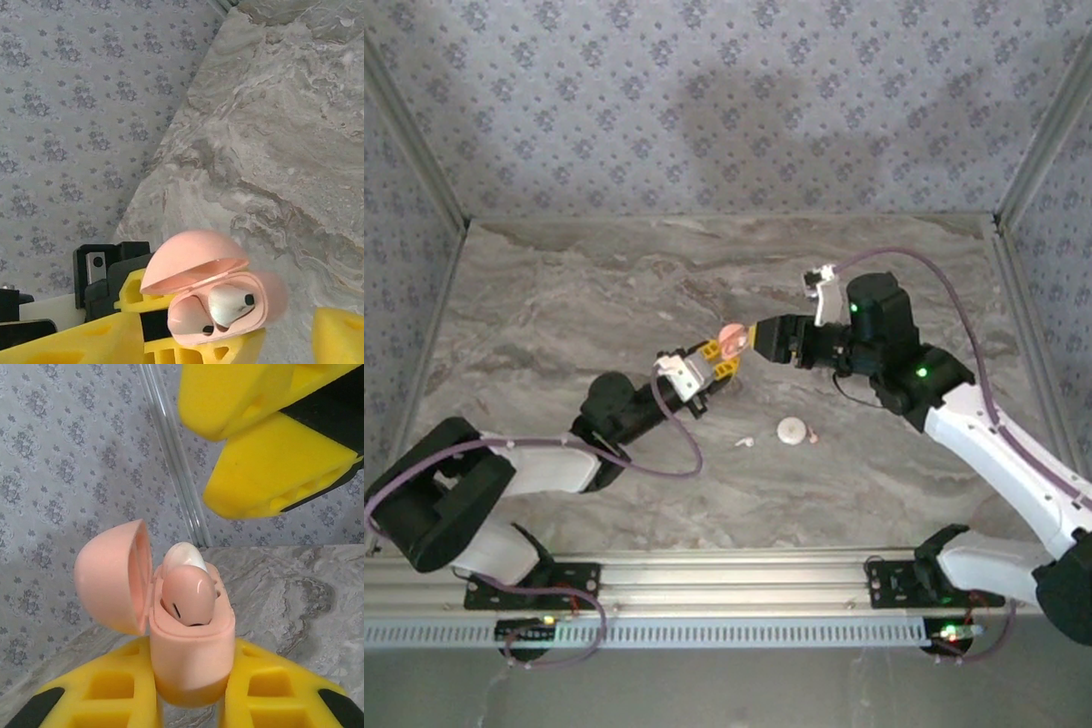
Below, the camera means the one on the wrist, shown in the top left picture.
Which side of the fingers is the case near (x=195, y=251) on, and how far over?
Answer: I'd say 11 mm to the left.
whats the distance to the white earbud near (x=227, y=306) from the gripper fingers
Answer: Around 27 mm to the white earbud near (x=227, y=306).
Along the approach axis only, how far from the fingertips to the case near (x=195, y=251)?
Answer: Around 32 mm to go.
